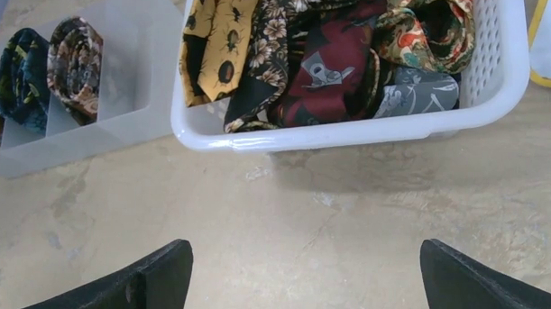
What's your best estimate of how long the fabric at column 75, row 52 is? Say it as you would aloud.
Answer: Eleven centimetres
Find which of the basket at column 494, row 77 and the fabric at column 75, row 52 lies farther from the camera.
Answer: The fabric
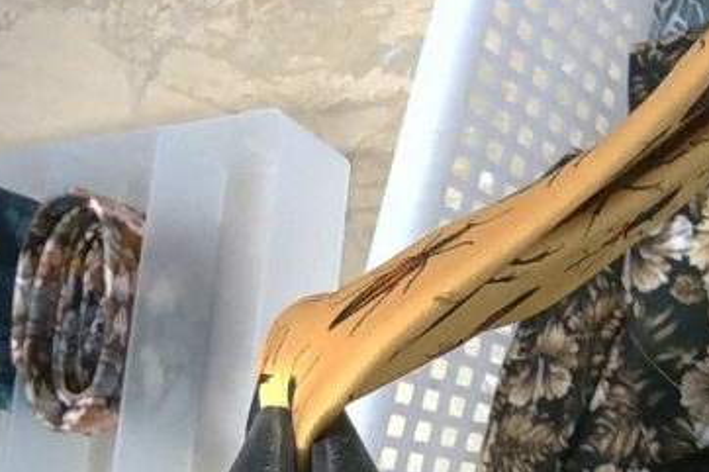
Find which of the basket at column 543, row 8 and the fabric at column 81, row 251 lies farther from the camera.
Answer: The fabric
